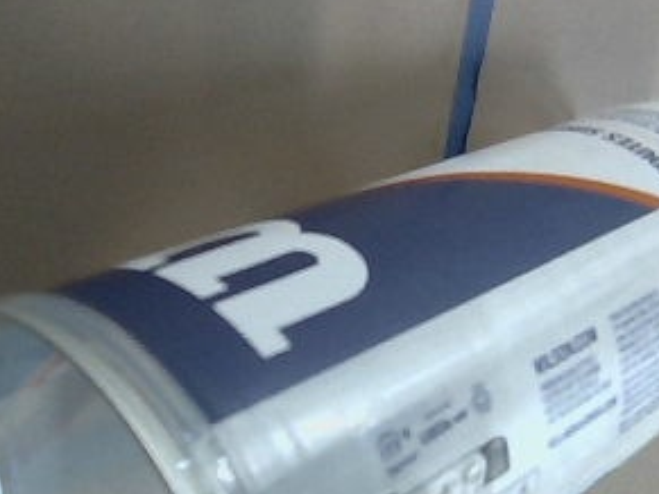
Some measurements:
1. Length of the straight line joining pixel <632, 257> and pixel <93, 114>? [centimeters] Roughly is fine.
10
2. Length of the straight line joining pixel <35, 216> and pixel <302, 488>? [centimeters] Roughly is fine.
7
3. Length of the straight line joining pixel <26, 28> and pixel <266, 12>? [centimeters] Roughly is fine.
5
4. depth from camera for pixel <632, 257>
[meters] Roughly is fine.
0.20
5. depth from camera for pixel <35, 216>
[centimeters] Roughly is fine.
18
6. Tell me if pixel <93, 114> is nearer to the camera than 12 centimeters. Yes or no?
no
